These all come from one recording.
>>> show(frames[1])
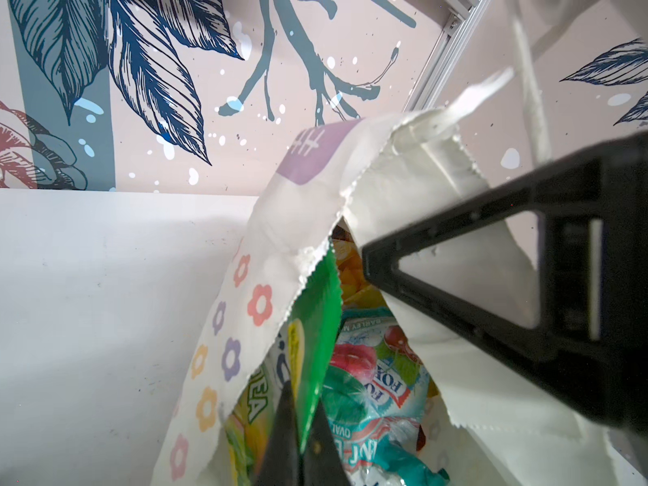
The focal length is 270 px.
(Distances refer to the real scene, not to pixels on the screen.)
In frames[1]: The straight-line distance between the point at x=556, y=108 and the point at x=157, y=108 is 61.6 cm.
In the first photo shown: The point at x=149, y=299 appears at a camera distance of 27.5 cm.
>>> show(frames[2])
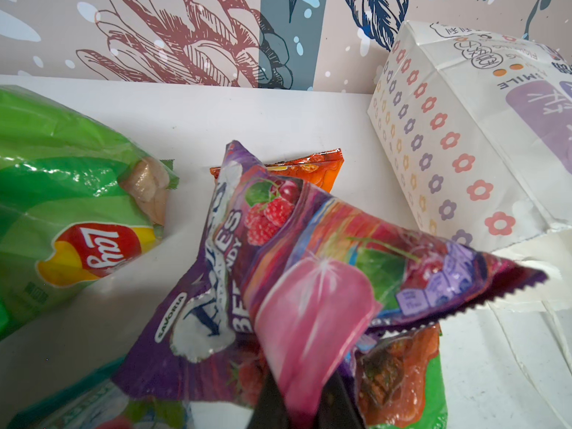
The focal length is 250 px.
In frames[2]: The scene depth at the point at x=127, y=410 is 13.2 cm.
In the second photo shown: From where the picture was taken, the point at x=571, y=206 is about 12.5 cm away.
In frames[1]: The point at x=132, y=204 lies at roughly 36.8 cm from the camera.
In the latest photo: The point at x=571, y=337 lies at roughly 23.3 cm from the camera.
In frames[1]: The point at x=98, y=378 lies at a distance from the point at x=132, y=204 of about 24.3 cm.
